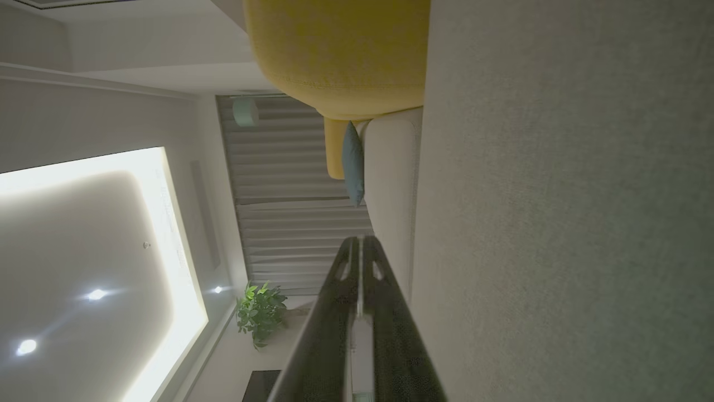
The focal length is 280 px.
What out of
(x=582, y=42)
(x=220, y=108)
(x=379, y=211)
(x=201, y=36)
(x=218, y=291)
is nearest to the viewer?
(x=582, y=42)

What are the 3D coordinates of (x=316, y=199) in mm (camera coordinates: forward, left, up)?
(4022, 607, 347)

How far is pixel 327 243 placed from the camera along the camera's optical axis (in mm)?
4245

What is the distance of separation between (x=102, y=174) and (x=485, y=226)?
117.90 inches

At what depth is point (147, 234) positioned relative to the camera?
9.011ft

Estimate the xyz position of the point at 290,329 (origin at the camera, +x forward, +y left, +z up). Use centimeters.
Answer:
(378.6, 92.0, -146.1)

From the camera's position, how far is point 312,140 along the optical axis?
3745mm

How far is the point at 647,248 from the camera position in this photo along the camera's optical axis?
0.349 feet

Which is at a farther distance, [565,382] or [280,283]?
[280,283]

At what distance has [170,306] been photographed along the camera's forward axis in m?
3.08

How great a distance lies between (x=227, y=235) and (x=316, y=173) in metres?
1.65

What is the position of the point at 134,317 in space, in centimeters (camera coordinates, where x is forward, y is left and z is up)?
(256.3, 213.0, -90.0)

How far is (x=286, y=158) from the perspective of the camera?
381.0 cm

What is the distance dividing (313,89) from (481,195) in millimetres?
430

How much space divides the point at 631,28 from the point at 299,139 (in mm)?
3889

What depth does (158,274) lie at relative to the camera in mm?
2911

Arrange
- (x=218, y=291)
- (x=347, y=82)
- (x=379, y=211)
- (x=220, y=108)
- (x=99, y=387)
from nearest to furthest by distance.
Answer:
(x=347, y=82), (x=379, y=211), (x=99, y=387), (x=220, y=108), (x=218, y=291)

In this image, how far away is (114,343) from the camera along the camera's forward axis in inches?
91.16

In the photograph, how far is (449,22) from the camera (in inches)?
11.02

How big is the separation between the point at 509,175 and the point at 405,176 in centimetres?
48.1

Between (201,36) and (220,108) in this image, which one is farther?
(220,108)

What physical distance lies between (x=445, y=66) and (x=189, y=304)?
158.01 inches

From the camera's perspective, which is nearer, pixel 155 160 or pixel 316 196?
pixel 155 160
